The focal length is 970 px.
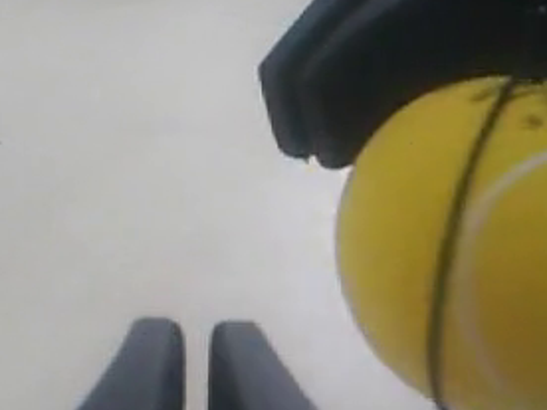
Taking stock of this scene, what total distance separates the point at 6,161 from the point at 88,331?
18.0cm

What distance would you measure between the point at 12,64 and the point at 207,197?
0.253 metres

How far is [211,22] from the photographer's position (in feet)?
2.637

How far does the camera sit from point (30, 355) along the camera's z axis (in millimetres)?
419

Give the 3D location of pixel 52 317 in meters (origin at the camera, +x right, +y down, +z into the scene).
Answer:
(-0.101, 0.052, 0.444)

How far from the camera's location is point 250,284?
1.553 ft

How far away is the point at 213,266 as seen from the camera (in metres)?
0.486

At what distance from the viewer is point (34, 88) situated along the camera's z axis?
67.5 cm

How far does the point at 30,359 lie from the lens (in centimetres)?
41.7

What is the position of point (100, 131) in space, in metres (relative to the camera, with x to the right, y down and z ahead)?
(-0.111, -0.047, 0.617)

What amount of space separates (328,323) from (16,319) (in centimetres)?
14.2

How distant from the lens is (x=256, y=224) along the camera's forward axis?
0.521m

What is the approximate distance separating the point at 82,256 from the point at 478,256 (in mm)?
354

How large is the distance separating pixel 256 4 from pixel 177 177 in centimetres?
32.8

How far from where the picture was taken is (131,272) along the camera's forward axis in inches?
18.82

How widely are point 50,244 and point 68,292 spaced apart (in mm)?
45

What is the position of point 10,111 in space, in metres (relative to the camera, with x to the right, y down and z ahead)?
(-0.175, -0.062, 0.638)

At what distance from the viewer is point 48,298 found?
45.7cm
